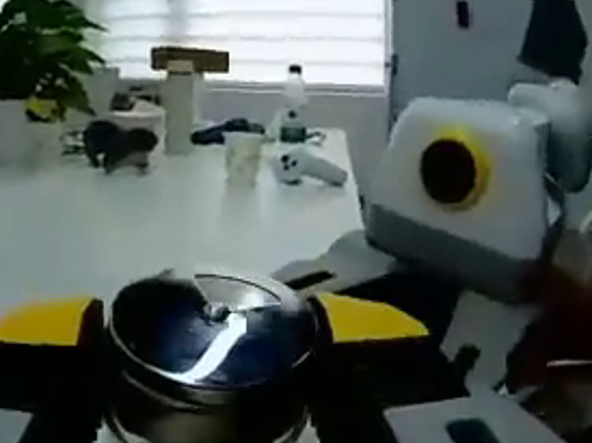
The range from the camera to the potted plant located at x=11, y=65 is 67.4 centimetres.
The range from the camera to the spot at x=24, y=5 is 69.1 centimetres.
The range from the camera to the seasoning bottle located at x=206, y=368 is 8.9 centimetres.
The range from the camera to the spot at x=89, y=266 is 38.8 centimetres.
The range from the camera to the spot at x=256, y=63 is 218.0 centimetres.
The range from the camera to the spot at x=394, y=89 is 189.7 centimetres.
